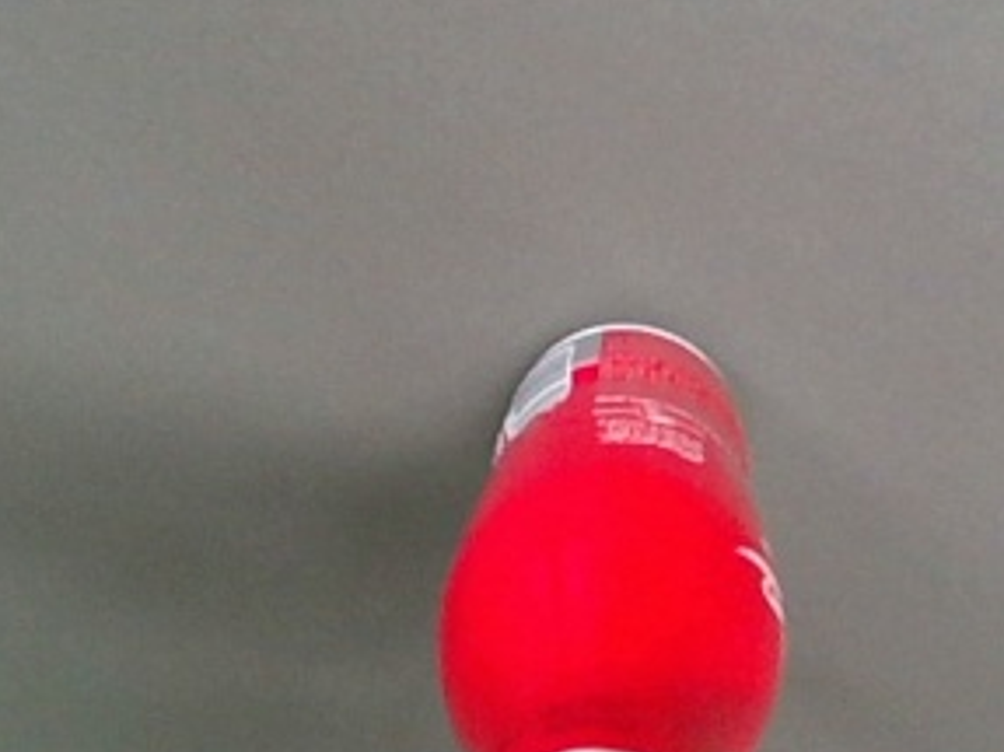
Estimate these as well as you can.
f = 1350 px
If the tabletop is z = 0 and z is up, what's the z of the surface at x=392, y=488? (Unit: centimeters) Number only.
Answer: 0.0
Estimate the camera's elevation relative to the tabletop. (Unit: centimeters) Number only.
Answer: 30.6
